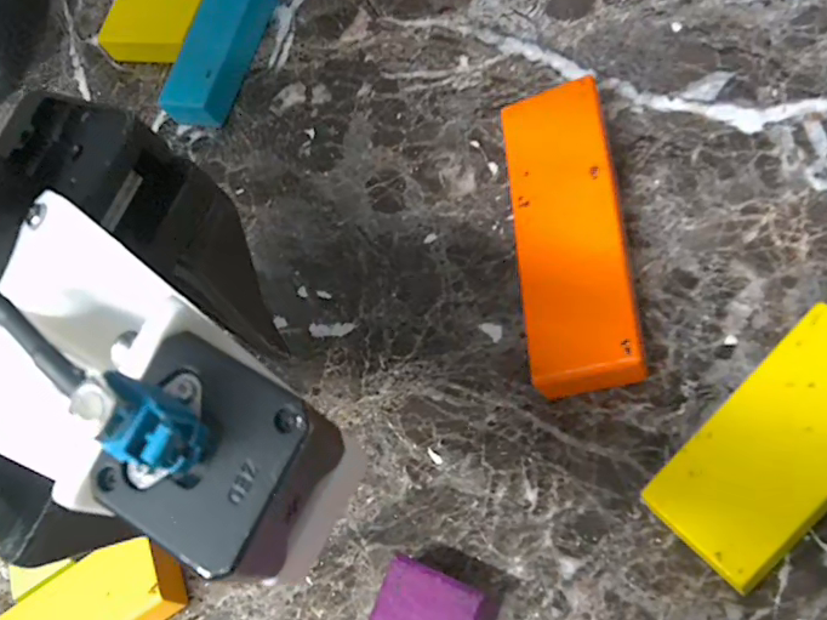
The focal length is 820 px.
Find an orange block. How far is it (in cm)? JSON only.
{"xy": [583, 335], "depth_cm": 22.1}
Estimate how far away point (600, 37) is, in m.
0.265
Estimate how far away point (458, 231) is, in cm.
26.9
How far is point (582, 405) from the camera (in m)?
0.230
